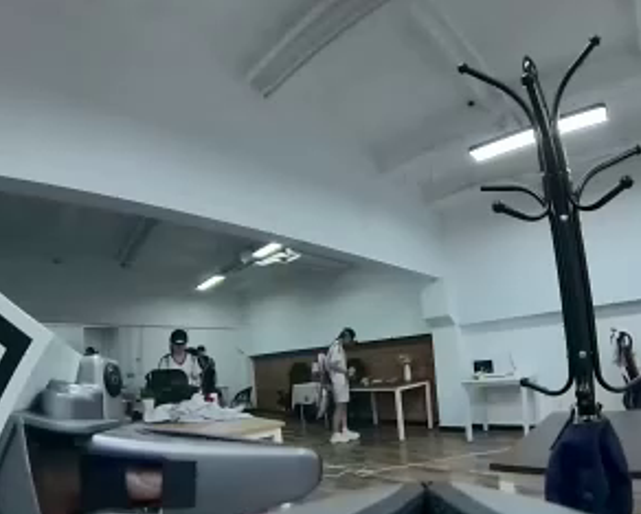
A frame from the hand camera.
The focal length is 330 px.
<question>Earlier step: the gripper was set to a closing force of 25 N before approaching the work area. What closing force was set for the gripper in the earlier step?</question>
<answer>25 N</answer>
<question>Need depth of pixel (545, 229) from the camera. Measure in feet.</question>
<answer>11.4 ft</answer>
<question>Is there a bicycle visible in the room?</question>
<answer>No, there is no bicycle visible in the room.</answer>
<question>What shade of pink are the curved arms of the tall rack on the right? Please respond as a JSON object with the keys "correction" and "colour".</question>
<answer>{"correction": "The curved arms of the rack are not pink.", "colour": "black"}</answer>
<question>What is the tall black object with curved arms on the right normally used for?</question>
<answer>Hanging coats and hats</answer>
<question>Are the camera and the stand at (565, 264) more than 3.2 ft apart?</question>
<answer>No</answer>
